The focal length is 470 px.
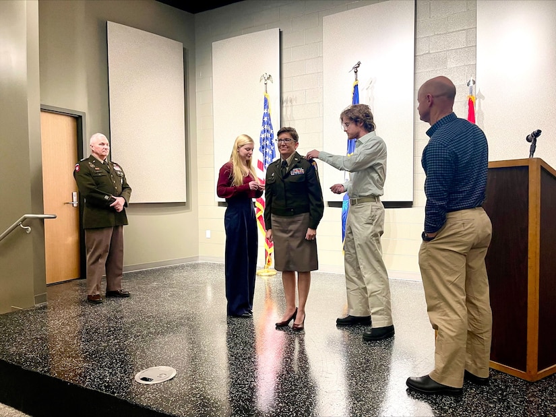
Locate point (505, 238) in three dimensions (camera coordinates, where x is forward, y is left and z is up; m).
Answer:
(2.46, -1.18, -0.15)

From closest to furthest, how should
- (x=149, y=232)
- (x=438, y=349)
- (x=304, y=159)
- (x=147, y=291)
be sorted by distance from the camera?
(x=438, y=349)
(x=304, y=159)
(x=147, y=291)
(x=149, y=232)

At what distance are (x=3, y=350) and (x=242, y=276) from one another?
1.69 m

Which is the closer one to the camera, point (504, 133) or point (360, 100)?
point (504, 133)

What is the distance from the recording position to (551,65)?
4559mm

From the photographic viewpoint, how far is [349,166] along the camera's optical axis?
3174 mm

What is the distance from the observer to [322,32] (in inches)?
238

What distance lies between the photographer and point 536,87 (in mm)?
4641

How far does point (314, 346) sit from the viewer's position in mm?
3039

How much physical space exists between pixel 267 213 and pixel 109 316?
1617mm

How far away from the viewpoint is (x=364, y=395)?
2.28 metres

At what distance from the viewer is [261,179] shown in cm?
594

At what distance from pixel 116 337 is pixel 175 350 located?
58 cm

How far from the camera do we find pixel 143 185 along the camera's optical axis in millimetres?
6402

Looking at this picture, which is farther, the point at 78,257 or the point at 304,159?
the point at 78,257

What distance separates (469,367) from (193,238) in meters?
5.39

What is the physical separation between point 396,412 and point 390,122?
3.97 m

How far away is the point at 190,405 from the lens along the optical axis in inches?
87.0

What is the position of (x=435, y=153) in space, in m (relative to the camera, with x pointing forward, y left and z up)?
(2.17, -0.72, 0.25)

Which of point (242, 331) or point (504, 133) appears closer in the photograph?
point (242, 331)

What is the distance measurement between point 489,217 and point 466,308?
528 millimetres

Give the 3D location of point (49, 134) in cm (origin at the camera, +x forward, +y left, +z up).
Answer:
(541, 260, 84)

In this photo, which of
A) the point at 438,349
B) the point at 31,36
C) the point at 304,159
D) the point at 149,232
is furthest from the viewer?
the point at 149,232
